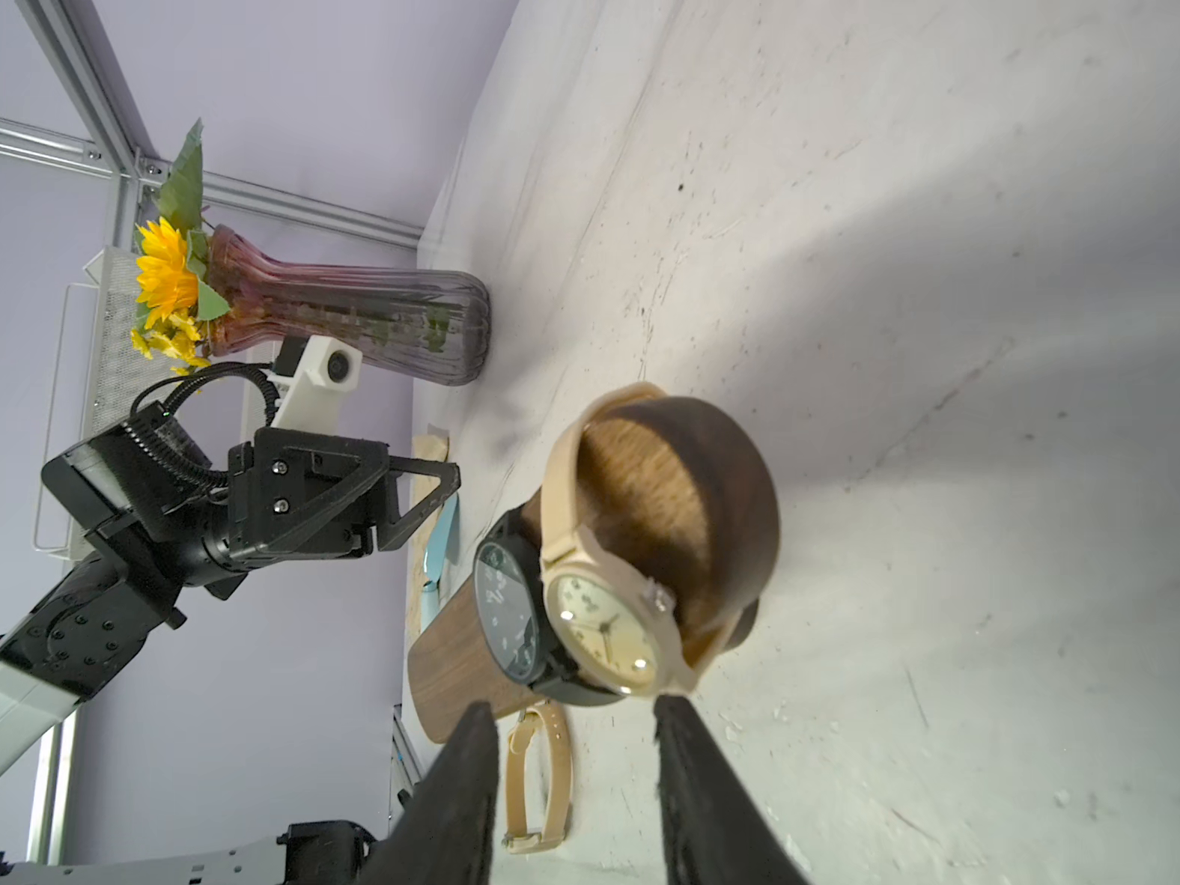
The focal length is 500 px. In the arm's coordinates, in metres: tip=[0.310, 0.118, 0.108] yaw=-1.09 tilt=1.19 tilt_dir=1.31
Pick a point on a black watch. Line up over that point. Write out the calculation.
Black watch: at (523, 644)
Going straight down, the gripper lands at: (881, 673)
Gap right in the picture ≈ -0.042 m
Gap up in the picture ≈ 0.007 m
Picture right, in the arm's axes = (cos(yaw), sin(yaw)) = (cos(-1.09), sin(-1.09)) = (0.462, -0.887)
Picture up, in the arm's axes = (-sin(yaw), cos(yaw)) = (0.887, 0.462)
Move = gap right * picture right + gap up * picture up = -0.042 * (0.462, -0.887) + 0.007 * (0.887, 0.462) = (-0.013, 0.040) m
Goal = tip + move = (0.310, 0.118) + (-0.013, 0.040) = (0.297, 0.158) m
Distance to move = sqrt((-0.013)^2 + 0.040^2) = 0.042 m
Lined up before moving (within 0.02 m)? 0.042 >= 0.02, so no
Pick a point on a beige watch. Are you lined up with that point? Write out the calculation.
Beige watch: at (558, 812)
Going straight down, the gripper lands at: (881, 673)
Gap right in the picture ≈ -0.188 m
Gap up in the picture ≈ -0.101 m
Picture right, in the arm's axes = (cos(yaw), sin(yaw)) = (cos(-1.09), sin(-1.09)) = (0.462, -0.887)
Picture up, in the arm's axes = (-sin(yaw), cos(yaw)) = (0.887, 0.462)
Move = gap right * picture right + gap up * picture up = -0.188 * (0.462, -0.887) + (-0.101) * (0.887, 0.462) = (-0.176, 0.120) m
Goal = tip + move = (0.310, 0.118) + (-0.176, 0.120) = (0.134, 0.238) m
Distance to move = sqrt((-0.176)^2 + 0.120^2) = 0.213 m
Lined up (within 0.02 m)? 0.213 >= 0.02, so no
